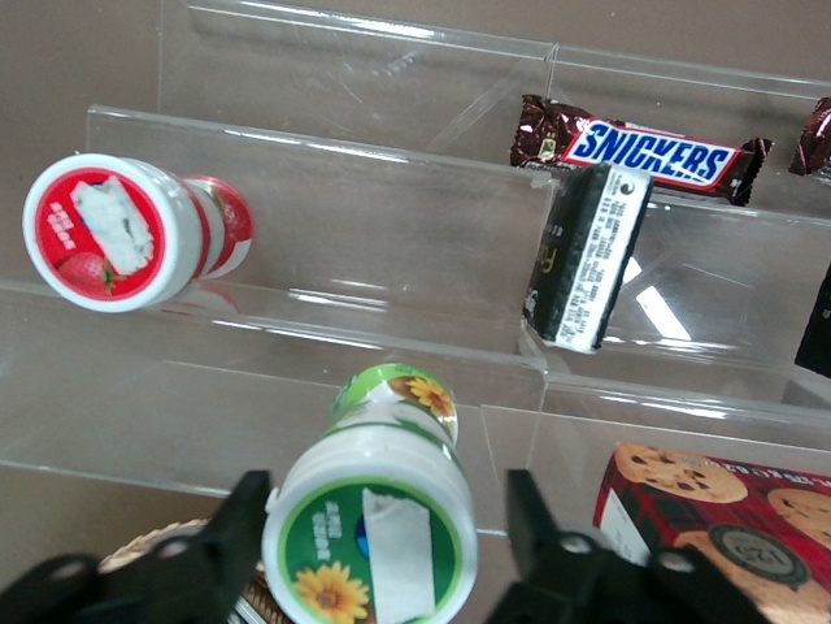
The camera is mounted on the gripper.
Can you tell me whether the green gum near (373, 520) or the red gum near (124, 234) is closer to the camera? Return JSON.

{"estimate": "green gum"}

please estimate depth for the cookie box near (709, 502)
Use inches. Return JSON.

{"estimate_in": 7}

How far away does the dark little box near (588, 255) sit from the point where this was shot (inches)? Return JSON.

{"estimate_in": 8}

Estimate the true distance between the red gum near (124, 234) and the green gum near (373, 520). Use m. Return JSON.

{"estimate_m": 0.13}

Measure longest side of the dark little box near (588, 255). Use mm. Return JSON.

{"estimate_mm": 74}

